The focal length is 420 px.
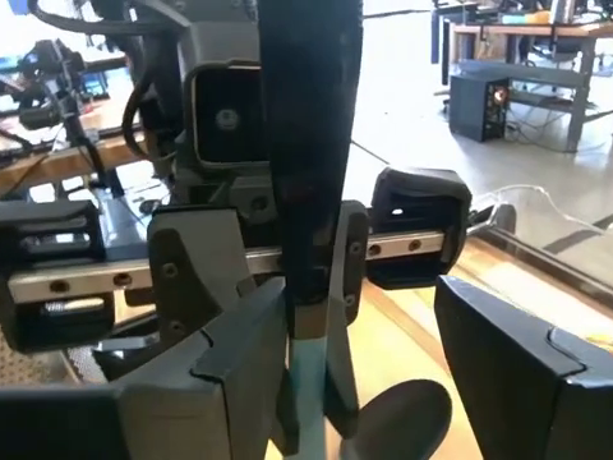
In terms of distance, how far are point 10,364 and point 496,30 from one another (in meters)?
3.544

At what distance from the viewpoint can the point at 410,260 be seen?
202mm

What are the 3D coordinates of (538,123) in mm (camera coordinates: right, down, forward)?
(1840, -846, 3165)

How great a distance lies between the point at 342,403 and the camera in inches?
4.19

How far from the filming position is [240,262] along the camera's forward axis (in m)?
0.138

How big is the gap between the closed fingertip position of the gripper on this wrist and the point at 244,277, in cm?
4.6

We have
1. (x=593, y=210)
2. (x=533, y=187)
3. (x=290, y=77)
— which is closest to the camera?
(x=290, y=77)

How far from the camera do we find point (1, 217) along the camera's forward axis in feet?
0.463

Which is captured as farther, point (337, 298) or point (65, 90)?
point (65, 90)

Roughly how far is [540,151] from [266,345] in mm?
3383

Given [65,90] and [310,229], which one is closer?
[310,229]

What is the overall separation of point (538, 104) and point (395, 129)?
1.217 metres

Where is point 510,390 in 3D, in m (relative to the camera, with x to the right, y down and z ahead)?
(0.036, 0.029, 0.072)

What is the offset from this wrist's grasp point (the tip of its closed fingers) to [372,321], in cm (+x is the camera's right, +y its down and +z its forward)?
(6.0, 8.7, 36.8)

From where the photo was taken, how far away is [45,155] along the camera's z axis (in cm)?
130.8

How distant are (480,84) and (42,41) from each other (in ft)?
9.137

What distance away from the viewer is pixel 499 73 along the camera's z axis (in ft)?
10.096

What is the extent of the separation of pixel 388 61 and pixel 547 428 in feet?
15.794

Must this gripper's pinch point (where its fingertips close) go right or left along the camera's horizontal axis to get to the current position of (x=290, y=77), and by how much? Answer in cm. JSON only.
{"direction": "left", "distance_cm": 2.0}

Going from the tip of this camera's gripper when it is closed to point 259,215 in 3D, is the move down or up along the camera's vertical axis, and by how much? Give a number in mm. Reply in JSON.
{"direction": "up", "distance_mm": 24}

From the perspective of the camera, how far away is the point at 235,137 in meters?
0.163

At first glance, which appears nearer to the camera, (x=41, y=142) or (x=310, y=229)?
(x=310, y=229)

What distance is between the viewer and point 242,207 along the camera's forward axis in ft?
0.539

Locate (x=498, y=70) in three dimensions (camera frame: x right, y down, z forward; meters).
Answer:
(1.500, -1.239, 3.125)

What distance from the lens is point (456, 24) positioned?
3.521 meters

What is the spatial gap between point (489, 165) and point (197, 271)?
3062 mm

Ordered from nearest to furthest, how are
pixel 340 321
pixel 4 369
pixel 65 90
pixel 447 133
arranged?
1. pixel 340 321
2. pixel 4 369
3. pixel 65 90
4. pixel 447 133
